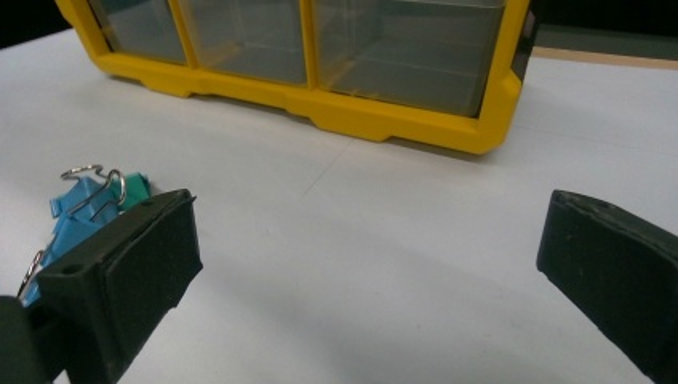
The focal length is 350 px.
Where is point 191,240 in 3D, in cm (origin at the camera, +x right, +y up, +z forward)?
(-3.6, -1.2, 8.5)

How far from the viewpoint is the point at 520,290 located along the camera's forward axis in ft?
0.51

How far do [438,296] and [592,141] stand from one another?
172 mm

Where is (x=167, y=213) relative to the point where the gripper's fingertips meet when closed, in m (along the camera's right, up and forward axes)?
(-0.047, 0.002, -0.036)

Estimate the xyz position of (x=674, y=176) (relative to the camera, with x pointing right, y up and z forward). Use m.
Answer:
(0.199, 0.009, 0.205)

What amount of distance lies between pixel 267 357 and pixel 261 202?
9.4cm

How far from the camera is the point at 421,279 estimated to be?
163 millimetres

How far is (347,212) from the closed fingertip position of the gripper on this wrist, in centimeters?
8.6

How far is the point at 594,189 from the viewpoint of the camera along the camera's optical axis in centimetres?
20.1

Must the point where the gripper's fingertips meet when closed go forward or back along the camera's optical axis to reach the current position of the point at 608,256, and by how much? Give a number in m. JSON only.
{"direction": "back", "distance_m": 0.042}

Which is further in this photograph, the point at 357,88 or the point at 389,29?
the point at 357,88

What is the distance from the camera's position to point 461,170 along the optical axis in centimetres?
22.1

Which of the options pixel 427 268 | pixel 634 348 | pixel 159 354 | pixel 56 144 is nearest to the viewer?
pixel 634 348

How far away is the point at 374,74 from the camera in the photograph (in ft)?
0.75

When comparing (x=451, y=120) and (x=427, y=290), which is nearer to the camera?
(x=427, y=290)

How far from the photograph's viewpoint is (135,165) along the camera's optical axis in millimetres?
242

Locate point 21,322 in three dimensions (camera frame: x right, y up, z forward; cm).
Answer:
(-4.6, -1.9, 5.1)

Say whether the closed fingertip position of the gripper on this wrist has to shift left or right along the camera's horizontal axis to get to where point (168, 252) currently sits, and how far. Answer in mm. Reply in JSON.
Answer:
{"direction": "left", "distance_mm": 46}

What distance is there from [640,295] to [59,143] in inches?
13.69

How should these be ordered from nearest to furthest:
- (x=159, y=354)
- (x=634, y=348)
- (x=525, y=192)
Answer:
(x=634, y=348) → (x=159, y=354) → (x=525, y=192)

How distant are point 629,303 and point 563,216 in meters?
0.02

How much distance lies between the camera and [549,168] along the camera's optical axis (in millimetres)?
218

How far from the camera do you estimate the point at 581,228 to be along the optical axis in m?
0.08

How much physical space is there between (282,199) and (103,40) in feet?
0.92

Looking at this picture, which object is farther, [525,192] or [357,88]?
[357,88]

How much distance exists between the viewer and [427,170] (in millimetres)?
223

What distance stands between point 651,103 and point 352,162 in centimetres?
24.2
